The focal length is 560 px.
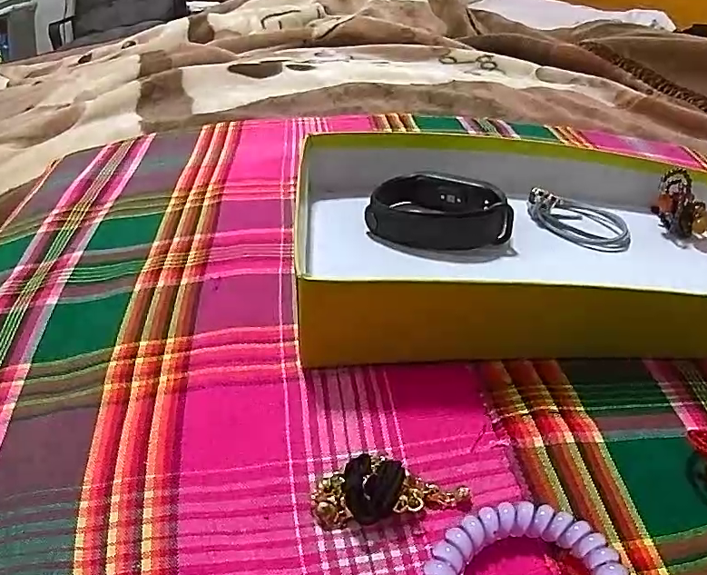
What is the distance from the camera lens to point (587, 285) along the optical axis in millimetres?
170

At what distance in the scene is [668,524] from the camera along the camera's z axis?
0.429 ft

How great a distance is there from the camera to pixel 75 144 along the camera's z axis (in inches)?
22.95

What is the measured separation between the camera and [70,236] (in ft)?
0.907

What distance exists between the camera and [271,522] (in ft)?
0.443

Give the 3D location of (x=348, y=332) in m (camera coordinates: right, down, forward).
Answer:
(-0.001, 0.014, 0.177)

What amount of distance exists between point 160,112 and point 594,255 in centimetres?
59.2

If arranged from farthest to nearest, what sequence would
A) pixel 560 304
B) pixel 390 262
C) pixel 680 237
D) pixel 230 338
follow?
pixel 680 237
pixel 390 262
pixel 230 338
pixel 560 304

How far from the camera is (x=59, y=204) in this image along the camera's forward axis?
0.311 meters

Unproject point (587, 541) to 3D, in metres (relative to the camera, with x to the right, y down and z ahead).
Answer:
(0.059, 0.063, 0.122)

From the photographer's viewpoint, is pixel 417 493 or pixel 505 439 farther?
pixel 505 439

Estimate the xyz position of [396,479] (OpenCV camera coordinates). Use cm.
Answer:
(1.0, 4.8, 13.4)

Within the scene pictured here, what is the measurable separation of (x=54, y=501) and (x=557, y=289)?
16.8 cm

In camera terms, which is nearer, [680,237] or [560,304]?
[560,304]

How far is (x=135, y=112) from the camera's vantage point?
2.202 ft

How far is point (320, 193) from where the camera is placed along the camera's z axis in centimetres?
29.9

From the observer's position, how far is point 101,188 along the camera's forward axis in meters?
0.327

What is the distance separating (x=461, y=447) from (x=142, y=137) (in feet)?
1.188

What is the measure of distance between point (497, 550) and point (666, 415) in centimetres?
8.8

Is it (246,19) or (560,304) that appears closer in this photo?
(560,304)

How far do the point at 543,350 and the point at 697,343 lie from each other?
0.220ft

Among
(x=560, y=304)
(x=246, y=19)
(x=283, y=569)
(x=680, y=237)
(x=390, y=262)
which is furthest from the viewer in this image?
(x=246, y=19)

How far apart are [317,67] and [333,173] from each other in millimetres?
554
